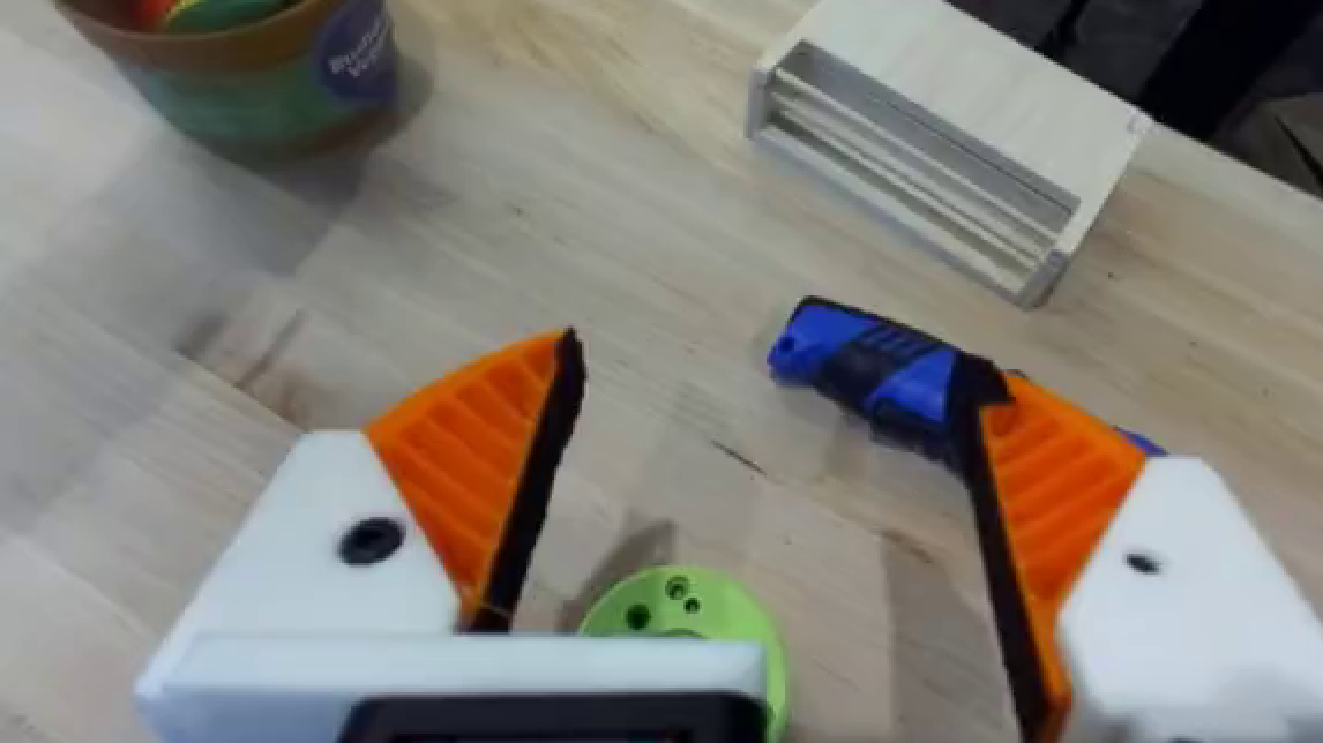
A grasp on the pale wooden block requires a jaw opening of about 11.8 centimeters.
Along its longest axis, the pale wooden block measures 18.1 centimeters.
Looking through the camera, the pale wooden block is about 42.3 centimeters away.
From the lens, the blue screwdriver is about 37.8 centimeters away.
